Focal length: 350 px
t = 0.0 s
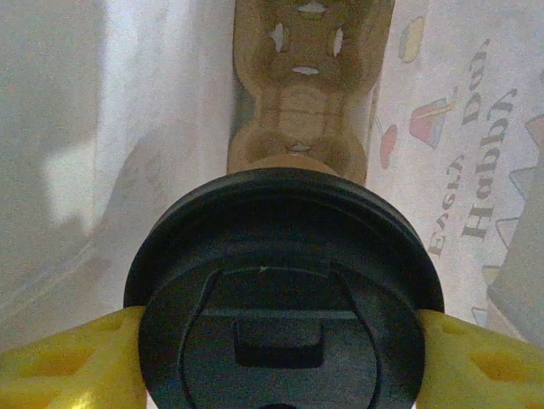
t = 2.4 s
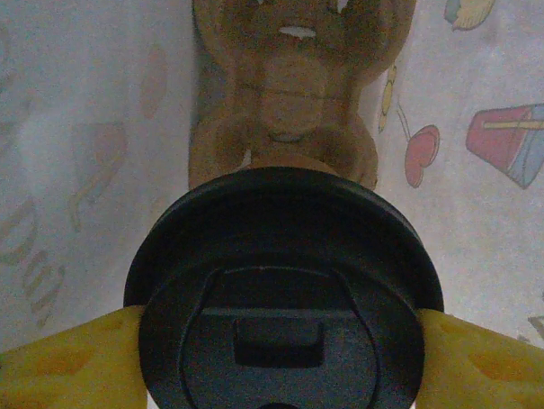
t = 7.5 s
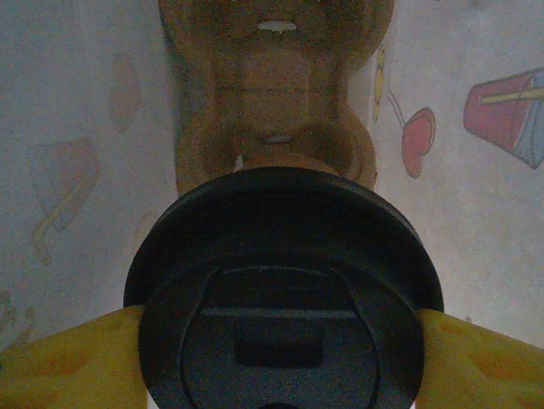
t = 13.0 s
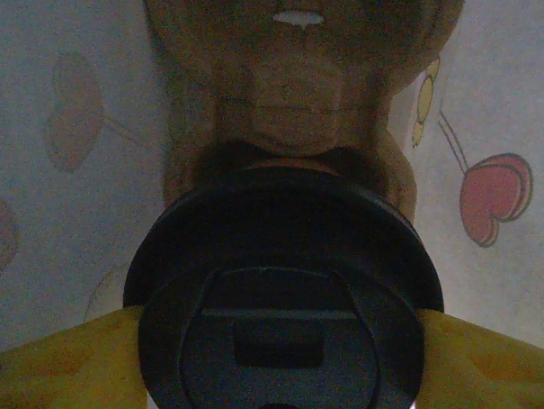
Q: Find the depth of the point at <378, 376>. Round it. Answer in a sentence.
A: The camera is separated from the point at <378, 376> by 3 inches.
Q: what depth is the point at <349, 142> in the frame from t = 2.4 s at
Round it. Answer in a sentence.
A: The distance between the camera and the point at <349, 142> in the frame from t = 2.4 s comes out to 8 inches.
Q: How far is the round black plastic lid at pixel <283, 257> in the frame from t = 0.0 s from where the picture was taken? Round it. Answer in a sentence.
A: The round black plastic lid at pixel <283, 257> in the frame from t = 0.0 s lies at roughly 3 inches from the camera.
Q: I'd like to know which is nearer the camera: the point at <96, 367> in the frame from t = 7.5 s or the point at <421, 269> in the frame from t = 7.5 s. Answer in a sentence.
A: Between the point at <421, 269> in the frame from t = 7.5 s and the point at <96, 367> in the frame from t = 7.5 s, the nearer to the camera turns out to be the point at <96, 367> in the frame from t = 7.5 s.
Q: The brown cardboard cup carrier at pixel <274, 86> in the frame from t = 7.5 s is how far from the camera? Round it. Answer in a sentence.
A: The estimated depth of the brown cardboard cup carrier at pixel <274, 86> in the frame from t = 7.5 s from the camera is 7 inches.
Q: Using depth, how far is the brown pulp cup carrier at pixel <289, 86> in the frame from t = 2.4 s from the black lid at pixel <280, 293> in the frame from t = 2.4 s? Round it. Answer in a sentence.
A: Measured point to point, the brown pulp cup carrier at pixel <289, 86> in the frame from t = 2.4 s and the black lid at pixel <280, 293> in the frame from t = 2.4 s are 5 inches apart.
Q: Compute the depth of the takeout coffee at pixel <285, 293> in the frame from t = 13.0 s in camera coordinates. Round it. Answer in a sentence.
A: The scene depth at the takeout coffee at pixel <285, 293> in the frame from t = 13.0 s is 3 inches.
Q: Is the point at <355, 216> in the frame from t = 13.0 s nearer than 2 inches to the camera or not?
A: nope
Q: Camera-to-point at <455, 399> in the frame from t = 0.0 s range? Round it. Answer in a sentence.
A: Relative to the camera, the point at <455, 399> in the frame from t = 0.0 s sits at a depth of 3 inches.
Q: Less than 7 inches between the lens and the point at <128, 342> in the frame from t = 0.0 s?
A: yep
